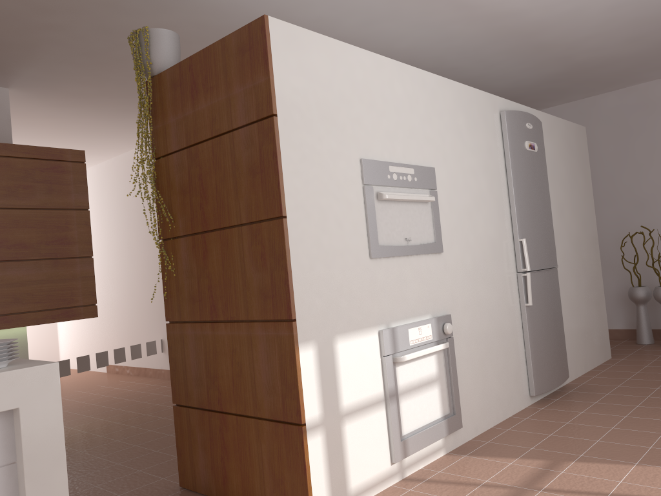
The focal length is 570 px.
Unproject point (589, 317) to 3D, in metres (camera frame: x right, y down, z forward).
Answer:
(2.08, 0.56, 4.59)

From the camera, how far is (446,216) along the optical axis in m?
3.11

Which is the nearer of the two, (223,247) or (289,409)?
(289,409)

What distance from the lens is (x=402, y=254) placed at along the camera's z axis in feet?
9.03

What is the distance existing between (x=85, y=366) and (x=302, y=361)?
365 centimetres

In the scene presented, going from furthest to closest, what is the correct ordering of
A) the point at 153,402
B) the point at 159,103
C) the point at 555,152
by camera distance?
the point at 153,402, the point at 555,152, the point at 159,103

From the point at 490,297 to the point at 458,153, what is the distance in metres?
0.87

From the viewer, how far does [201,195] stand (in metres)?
2.56

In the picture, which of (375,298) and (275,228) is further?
(375,298)

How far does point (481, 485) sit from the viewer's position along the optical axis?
2.44m

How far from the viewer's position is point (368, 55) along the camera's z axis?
2720 mm

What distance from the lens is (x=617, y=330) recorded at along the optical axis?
229 inches

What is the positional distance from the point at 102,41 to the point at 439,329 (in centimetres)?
263

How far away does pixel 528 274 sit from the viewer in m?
3.64

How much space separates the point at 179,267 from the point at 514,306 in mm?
2099

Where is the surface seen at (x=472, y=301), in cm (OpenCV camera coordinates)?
(80, 30, 323)

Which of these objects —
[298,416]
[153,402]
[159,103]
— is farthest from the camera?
[153,402]

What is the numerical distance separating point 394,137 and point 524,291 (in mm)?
1491

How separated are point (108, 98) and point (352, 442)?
3482 mm

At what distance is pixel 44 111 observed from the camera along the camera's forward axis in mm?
4714

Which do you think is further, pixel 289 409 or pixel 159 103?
pixel 159 103

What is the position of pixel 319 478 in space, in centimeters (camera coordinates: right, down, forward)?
(-4, 90, 222)

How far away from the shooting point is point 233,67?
2381 millimetres
